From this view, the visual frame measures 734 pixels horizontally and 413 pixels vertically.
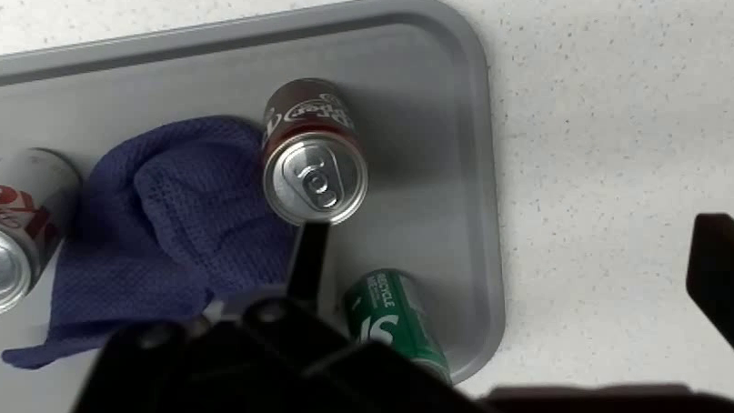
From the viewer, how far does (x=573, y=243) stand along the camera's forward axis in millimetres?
507

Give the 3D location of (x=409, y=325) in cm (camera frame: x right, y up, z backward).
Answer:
(2.8, -7.5, -42.7)

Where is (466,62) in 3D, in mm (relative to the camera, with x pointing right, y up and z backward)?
(64, 93, -419)

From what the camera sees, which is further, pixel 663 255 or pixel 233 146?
pixel 663 255

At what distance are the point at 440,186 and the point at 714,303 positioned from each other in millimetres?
325

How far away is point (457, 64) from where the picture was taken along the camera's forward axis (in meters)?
0.43

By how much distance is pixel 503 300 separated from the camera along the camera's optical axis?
501mm

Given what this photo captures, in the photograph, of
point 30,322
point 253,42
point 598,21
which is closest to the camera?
point 253,42

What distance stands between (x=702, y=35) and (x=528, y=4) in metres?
0.13

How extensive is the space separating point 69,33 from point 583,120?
13.43 inches

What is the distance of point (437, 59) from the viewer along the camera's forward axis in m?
0.43

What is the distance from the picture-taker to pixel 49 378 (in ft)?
1.63

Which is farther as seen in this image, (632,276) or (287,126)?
(632,276)

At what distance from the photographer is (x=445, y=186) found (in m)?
0.47

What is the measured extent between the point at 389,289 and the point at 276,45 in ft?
0.59

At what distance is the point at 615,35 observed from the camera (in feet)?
1.45

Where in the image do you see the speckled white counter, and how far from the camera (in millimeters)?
(708, 50), 454 millimeters

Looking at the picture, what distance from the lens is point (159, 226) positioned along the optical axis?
1.264ft
